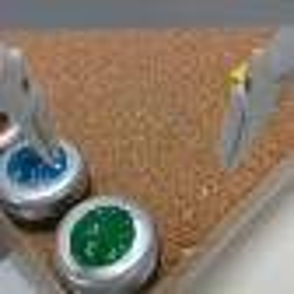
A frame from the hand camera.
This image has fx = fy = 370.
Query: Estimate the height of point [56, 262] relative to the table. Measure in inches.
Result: It's 1.2 inches up.
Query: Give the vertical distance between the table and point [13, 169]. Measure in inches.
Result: Its height is 1.7 inches.
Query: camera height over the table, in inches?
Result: It's 9.7 inches up.
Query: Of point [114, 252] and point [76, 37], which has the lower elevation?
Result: Point [76, 37] is lower.
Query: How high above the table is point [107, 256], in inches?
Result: It's 1.5 inches up.
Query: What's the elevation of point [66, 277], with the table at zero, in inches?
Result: It's 1.1 inches up.
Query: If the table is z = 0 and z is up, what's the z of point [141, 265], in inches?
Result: It's 1.1 inches up.
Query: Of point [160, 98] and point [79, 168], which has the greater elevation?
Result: Point [79, 168] is higher.
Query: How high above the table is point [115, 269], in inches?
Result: It's 1.3 inches up.
